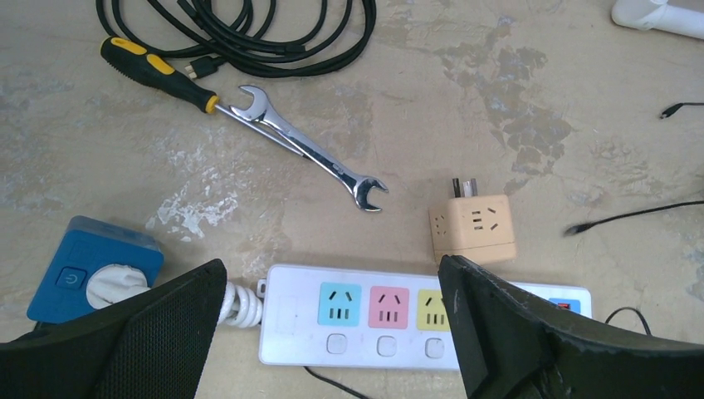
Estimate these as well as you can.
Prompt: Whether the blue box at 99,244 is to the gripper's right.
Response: No.

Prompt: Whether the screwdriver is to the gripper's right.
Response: No.

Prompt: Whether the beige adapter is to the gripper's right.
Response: Yes.

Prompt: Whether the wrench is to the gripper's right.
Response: No.

